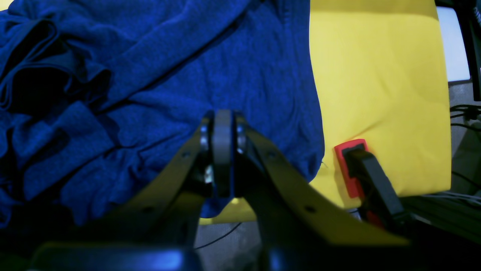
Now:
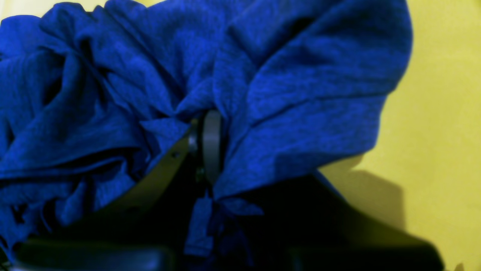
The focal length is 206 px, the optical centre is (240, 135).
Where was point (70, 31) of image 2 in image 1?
[38, 15]
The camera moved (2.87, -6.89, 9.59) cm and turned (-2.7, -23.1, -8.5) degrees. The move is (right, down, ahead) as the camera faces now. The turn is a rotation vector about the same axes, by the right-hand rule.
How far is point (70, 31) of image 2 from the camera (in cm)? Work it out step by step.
Same point in image 1: (38, 15)
Lens distortion: too large to triangulate
Depth by eye: about 12.6 cm
